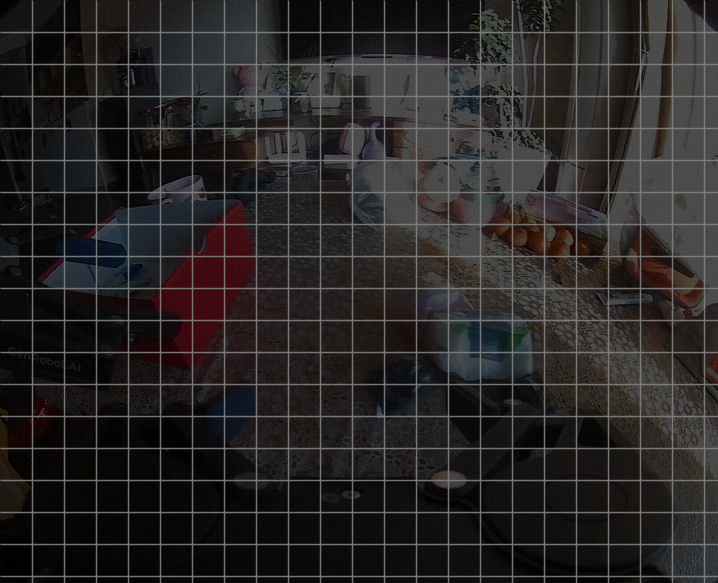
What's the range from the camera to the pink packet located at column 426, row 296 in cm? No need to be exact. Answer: About 35 cm.
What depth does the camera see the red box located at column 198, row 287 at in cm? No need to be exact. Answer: Its depth is about 35 cm.
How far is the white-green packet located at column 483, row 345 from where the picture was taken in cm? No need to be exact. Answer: The depth is 32 cm.
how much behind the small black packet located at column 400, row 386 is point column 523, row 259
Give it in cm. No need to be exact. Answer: 19 cm more distance.
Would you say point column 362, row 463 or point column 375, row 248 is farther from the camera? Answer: I'd go with point column 375, row 248.
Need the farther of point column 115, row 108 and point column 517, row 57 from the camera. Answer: Point column 115, row 108 is more distant.
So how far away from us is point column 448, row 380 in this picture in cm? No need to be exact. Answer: The depth is 32 cm.
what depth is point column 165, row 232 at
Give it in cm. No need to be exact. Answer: It's 47 cm away.
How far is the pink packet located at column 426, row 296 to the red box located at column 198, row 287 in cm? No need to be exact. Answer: ~25 cm
